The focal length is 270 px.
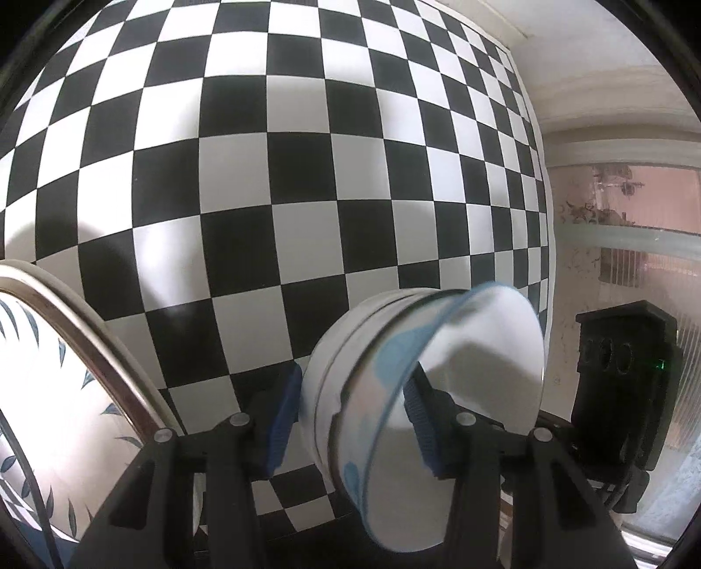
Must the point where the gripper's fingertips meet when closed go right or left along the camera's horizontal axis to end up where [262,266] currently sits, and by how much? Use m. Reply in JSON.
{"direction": "left", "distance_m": 0.046}

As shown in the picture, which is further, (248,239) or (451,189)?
(451,189)

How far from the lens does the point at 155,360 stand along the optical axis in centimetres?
11.2

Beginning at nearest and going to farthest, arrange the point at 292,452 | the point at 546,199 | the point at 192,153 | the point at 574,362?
the point at 192,153
the point at 292,452
the point at 546,199
the point at 574,362

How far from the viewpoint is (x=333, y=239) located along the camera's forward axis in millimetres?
150

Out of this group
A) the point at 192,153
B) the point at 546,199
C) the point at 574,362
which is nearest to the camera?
the point at 192,153

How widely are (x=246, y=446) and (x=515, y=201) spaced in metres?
0.310

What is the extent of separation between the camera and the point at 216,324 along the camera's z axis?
0.415ft

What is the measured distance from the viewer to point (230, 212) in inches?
4.77

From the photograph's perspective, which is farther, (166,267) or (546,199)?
(546,199)

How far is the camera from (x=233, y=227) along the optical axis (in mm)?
124

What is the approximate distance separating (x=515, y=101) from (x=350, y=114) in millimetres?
267

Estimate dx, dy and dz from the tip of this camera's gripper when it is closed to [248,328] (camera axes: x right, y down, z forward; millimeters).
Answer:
(-54, -18, 4)

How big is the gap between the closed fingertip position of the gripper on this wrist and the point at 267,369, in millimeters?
49

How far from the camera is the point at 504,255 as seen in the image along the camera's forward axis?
0.779 feet

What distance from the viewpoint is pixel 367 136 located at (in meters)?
0.148

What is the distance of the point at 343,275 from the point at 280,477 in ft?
0.495

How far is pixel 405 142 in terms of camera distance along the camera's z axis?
16.2cm

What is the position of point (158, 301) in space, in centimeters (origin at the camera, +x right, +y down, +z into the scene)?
(-9.7, 0.2, 11.0)

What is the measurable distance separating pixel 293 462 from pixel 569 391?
1.819ft

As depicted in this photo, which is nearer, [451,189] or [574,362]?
[451,189]

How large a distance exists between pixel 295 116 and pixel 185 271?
0.339 ft

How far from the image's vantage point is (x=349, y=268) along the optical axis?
0.157 meters

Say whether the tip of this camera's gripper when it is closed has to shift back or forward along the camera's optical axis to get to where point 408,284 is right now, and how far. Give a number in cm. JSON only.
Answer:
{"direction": "forward", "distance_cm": 5.0}

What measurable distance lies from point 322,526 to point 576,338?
51.6 centimetres

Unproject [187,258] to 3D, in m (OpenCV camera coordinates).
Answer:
(-0.081, -0.020, 0.115)

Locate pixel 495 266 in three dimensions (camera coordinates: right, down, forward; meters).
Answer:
(0.140, -0.031, 0.232)
